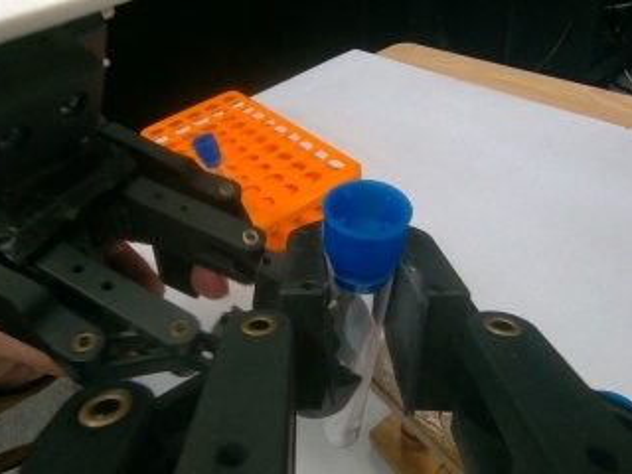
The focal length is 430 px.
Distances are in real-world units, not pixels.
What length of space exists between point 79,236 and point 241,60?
3.869 feet

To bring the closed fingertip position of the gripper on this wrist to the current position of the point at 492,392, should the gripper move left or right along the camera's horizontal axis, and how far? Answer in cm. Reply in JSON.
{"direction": "right", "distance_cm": 1.6}

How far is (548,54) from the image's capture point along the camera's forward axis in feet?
4.57

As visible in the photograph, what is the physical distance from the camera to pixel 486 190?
0.36 m

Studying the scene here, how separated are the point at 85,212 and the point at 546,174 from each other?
35.9cm

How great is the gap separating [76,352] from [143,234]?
0.05 meters

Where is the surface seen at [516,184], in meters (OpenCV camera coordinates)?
(0.170, -0.044, 0.363)

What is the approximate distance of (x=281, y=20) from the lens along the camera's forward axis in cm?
123.3

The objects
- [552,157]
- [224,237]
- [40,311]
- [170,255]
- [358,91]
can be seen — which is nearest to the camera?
[40,311]

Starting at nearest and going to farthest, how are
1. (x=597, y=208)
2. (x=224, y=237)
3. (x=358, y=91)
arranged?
(x=224, y=237)
(x=597, y=208)
(x=358, y=91)

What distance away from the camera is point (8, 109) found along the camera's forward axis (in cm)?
10.7

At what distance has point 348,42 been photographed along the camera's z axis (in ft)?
4.78

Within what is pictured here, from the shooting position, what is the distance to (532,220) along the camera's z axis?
1.081 feet

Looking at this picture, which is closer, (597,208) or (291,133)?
(597,208)

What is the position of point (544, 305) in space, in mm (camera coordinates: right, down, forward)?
(146, 44, 273)

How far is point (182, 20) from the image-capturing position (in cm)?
103.5

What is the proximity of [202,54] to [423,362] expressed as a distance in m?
1.18

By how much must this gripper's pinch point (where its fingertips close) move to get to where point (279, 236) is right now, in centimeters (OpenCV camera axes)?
(-3.6, -0.7, 22.0)

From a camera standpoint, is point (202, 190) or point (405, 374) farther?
point (202, 190)

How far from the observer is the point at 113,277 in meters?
0.12

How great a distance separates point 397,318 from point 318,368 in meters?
0.02

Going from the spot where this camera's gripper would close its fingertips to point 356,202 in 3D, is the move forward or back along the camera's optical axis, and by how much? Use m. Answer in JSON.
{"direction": "back", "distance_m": 0.036}

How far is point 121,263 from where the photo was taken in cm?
16.8

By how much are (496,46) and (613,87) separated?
528 millimetres

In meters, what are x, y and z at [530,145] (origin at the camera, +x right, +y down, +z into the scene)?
(0.201, -0.086, 0.401)

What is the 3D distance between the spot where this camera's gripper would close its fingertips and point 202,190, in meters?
0.06

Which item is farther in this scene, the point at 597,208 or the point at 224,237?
the point at 597,208
